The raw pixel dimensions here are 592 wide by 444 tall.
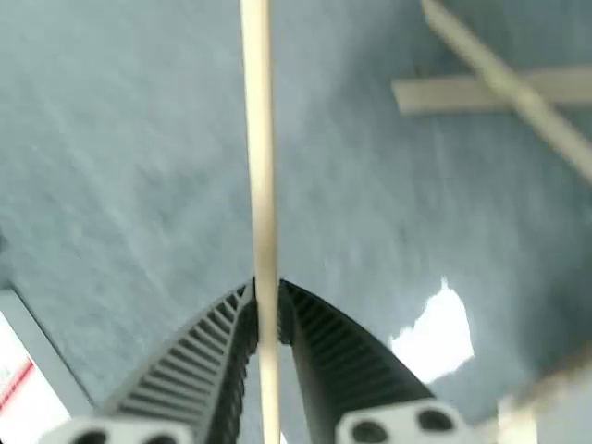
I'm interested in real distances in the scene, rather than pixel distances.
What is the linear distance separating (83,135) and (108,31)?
77mm

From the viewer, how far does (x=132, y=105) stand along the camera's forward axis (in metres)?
0.293

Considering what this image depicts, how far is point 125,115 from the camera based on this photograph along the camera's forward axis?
0.975 feet

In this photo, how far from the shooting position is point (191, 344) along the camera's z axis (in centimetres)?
9.8

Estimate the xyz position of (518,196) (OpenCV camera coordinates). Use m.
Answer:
(0.112, -0.014, 0.210)

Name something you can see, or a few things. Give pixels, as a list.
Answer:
- wooden chopstick [259, 185]

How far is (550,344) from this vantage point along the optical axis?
0.213 meters

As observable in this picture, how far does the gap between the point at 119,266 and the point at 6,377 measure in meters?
0.158

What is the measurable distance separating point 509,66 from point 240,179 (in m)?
0.161

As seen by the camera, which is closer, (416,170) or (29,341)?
(416,170)

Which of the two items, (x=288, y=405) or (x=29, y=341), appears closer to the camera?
(x=288, y=405)

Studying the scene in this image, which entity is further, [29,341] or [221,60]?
[29,341]

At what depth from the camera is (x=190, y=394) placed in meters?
0.084

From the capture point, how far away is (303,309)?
11.6 cm

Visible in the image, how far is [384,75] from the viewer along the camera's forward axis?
22.5cm

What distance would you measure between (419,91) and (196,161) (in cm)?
14.7

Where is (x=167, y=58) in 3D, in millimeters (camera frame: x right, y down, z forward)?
(-83, -109, 276)

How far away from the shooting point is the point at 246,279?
278mm
